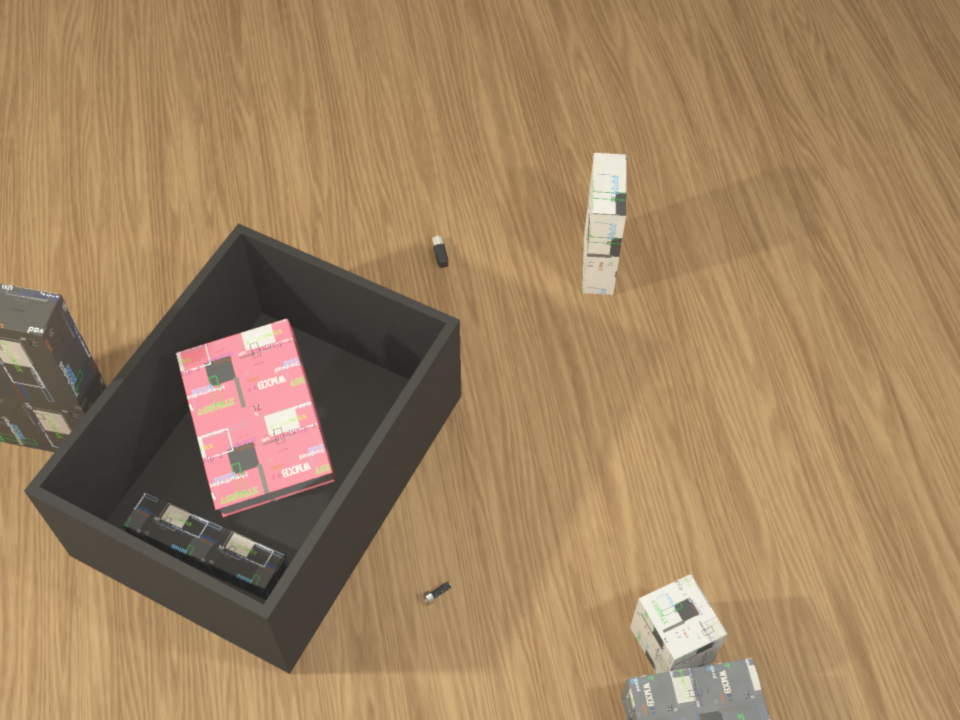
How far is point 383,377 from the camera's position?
1.534 meters

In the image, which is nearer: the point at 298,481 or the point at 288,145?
the point at 298,481

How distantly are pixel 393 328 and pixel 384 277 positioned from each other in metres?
0.190

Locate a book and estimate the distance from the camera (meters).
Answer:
[255, 418], 1.331 meters

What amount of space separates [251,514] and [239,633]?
17.5 centimetres

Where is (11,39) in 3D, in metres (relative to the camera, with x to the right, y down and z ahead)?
(-0.716, -0.490, 1.860)

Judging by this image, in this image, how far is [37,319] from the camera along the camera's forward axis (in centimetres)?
124.3

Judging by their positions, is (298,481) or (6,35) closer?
(298,481)

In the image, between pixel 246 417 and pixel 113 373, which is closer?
pixel 246 417

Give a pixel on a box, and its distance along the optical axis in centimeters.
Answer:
(677, 627), 127.0 centimeters

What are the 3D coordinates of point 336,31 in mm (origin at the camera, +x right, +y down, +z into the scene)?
(-221, -505, 1871)

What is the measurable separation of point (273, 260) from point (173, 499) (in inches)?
12.12

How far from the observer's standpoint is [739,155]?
1.737 metres

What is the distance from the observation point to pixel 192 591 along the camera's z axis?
1.250 meters

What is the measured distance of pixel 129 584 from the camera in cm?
137.2

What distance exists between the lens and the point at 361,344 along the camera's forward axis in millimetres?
1520

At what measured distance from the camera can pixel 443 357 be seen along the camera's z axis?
138.1 cm

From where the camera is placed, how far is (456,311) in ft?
5.223

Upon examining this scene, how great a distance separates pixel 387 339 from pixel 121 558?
402 mm
